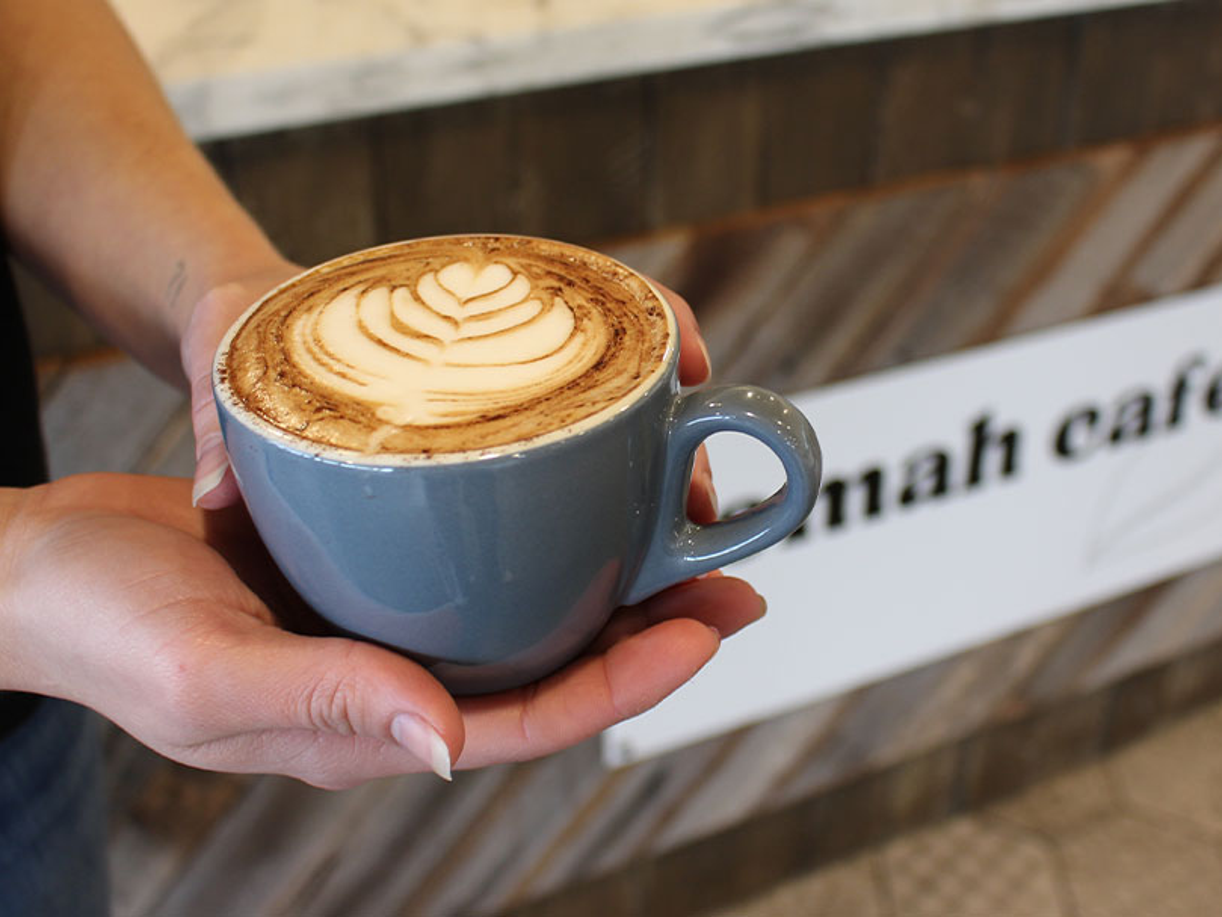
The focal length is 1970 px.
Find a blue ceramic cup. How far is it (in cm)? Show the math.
Pixel: (511, 524)
Endpoints: (272, 552), (813, 487)
Size in the image = sqrt((813 - 272)^2 + (552 - 487)^2) = 545 px
True size: about 12.3 cm
Depth = focal length * true size / size in the image = 1970 * 12.3 / 545 = 44.5 cm
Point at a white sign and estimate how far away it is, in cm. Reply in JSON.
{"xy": [1018, 490], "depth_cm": 95.1}
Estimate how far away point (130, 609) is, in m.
0.441
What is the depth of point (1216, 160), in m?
0.924
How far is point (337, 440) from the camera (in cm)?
42.6
